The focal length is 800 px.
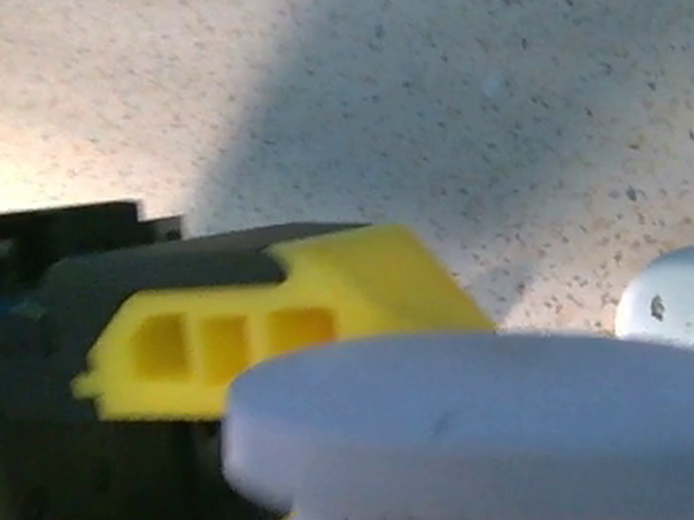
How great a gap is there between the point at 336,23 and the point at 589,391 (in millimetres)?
318

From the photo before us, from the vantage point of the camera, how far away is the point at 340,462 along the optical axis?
0.231ft

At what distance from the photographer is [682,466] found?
6.5 cm

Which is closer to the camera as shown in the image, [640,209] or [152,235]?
[152,235]

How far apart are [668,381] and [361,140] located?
284mm

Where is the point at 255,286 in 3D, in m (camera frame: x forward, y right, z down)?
(0.115, -0.013, 0.004)

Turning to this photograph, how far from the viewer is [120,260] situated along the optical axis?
120mm

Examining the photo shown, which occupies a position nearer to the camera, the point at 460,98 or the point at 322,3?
the point at 460,98

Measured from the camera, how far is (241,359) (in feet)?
0.39

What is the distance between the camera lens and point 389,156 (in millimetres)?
343

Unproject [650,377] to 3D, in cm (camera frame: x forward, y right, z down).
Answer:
(7.9, 3.0, 1.2)

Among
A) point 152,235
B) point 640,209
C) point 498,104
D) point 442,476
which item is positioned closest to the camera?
point 442,476

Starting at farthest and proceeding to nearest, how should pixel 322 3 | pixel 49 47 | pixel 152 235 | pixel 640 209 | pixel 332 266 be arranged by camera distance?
pixel 49 47 → pixel 322 3 → pixel 640 209 → pixel 152 235 → pixel 332 266

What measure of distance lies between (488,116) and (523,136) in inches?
0.71

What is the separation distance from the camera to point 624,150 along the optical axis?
0.28m

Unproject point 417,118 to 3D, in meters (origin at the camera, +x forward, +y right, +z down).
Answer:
(0.335, 0.029, -0.058)

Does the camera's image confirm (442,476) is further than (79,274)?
No

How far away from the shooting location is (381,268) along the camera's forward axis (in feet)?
0.39

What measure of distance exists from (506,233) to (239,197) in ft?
0.50

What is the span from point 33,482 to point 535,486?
10.2cm

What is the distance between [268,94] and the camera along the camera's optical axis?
1.294 ft

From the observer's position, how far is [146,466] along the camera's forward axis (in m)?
0.16

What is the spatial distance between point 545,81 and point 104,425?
0.706 feet
